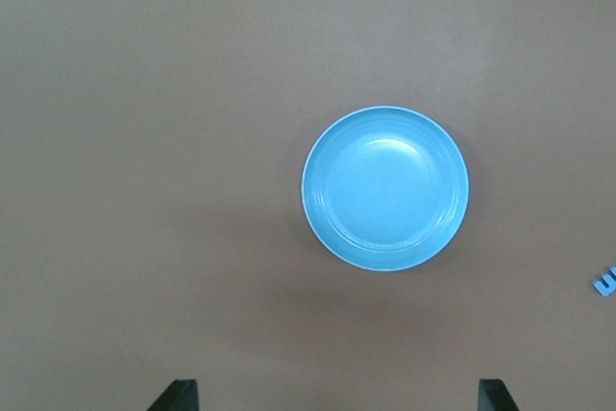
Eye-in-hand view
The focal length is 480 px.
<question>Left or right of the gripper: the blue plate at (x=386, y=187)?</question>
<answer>Right</answer>
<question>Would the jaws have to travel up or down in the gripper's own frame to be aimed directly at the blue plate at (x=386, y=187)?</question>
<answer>Up</answer>
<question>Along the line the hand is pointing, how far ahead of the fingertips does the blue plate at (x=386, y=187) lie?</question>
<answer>~0.421 metres</answer>
